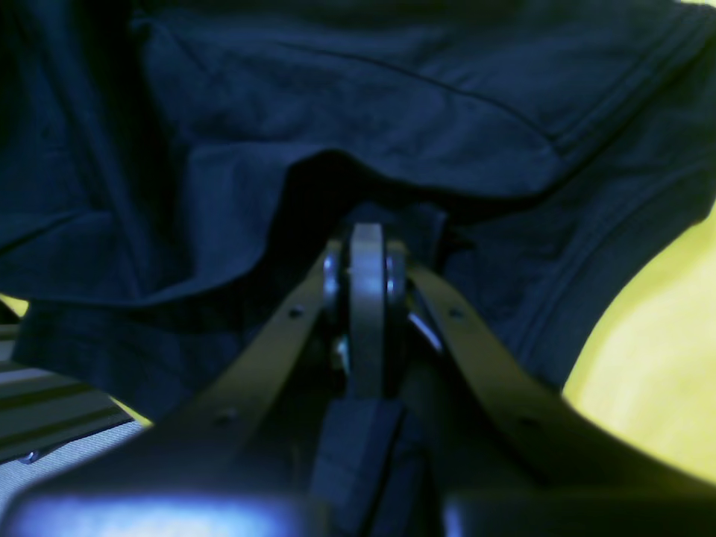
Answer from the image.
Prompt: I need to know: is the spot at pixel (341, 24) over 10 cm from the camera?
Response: yes

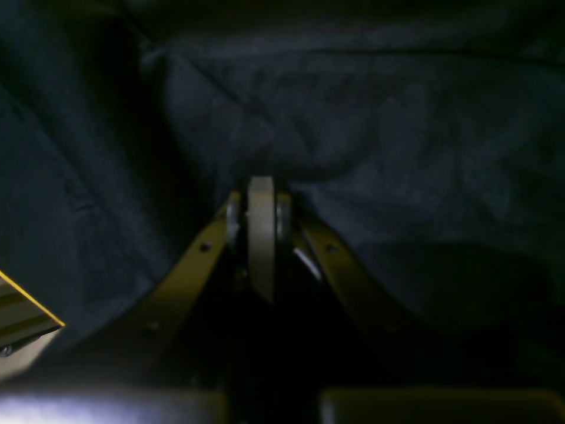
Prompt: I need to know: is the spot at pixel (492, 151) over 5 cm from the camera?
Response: yes

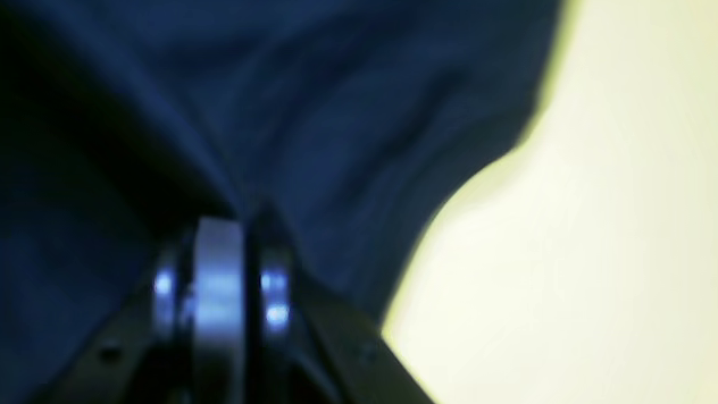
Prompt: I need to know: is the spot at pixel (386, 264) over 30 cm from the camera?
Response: no

